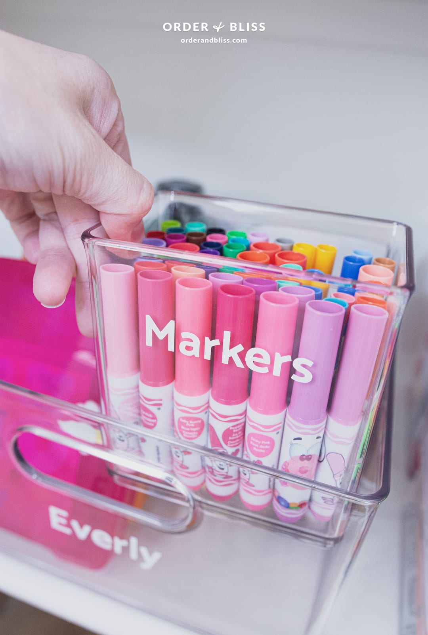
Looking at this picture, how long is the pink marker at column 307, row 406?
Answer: 8.5 centimetres
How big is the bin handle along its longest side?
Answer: 8.9 centimetres
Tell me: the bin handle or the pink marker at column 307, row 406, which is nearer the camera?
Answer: the pink marker
